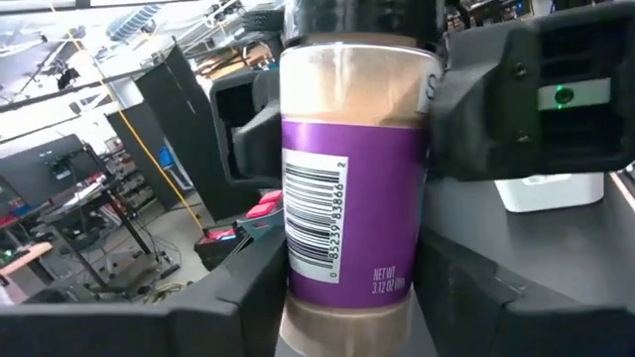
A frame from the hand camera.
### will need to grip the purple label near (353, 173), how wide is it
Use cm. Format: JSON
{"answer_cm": 4}

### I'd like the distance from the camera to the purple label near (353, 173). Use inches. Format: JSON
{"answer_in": 3}

